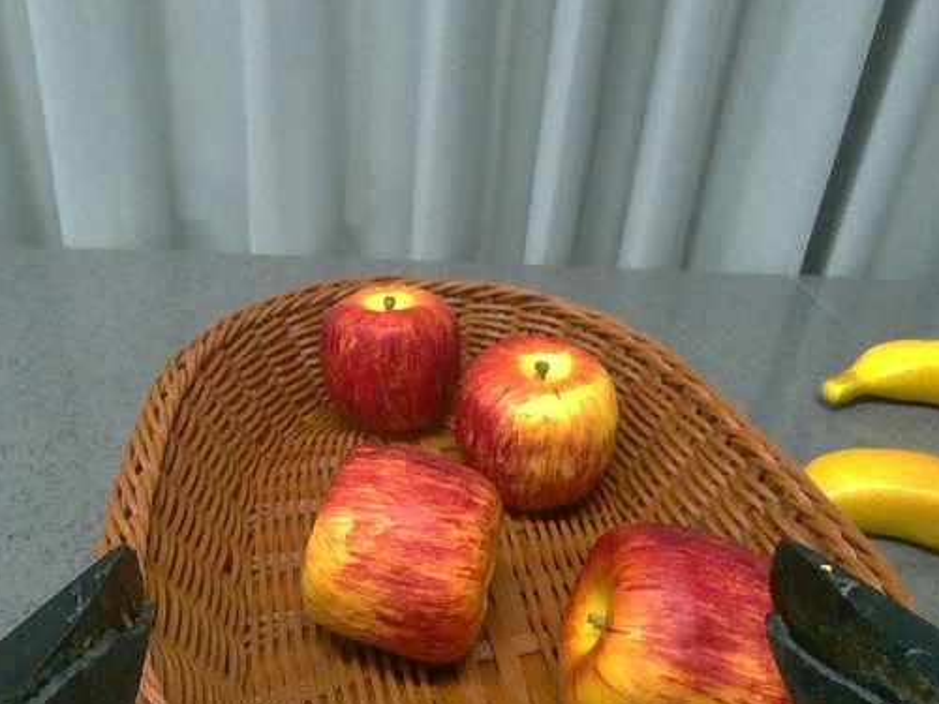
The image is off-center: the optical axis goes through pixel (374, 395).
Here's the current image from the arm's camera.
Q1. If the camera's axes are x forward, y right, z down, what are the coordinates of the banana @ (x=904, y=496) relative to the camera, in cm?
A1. (32.9, 23.5, 4.5)

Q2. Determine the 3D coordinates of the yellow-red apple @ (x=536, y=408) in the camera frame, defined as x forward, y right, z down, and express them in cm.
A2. (29.8, 6.4, 0.5)

